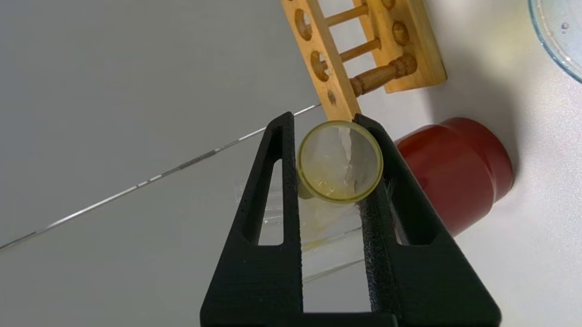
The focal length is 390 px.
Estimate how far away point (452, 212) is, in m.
0.24
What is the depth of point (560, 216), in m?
0.25
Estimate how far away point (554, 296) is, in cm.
28.3
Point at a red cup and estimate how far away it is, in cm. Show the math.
Location: (453, 153)
Edge pixels: (436, 124), (489, 210)
Span in the image = √((489 − 436)² + (210 − 124)²) = 101 px
Physical span ≈ 6.7 cm
Distance = focal length × physical span / span in the image = 390 × 6.7 / 101 = 25.9 cm
